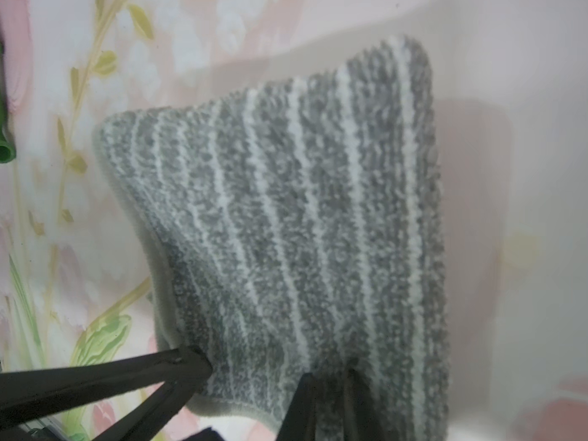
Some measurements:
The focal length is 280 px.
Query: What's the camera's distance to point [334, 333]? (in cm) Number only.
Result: 11.0
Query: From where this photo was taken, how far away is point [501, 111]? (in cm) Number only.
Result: 7.9
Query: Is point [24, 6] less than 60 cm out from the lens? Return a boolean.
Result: True
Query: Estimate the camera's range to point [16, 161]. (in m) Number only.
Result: 0.308
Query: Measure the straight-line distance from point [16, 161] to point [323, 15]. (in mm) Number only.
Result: 341
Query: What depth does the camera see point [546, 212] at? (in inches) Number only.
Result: 2.9
